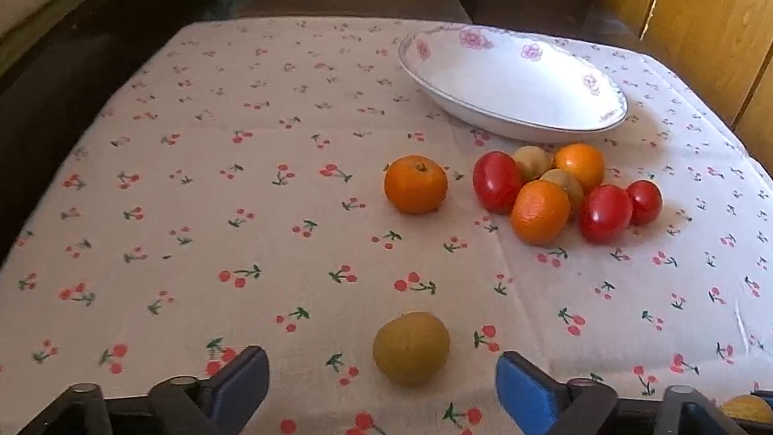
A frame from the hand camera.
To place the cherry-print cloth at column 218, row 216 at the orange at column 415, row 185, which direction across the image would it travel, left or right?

right

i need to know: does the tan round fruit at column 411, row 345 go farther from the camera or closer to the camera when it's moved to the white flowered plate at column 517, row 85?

farther

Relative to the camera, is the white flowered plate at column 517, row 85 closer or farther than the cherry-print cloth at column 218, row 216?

farther

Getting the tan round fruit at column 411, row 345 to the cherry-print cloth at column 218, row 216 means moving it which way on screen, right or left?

left

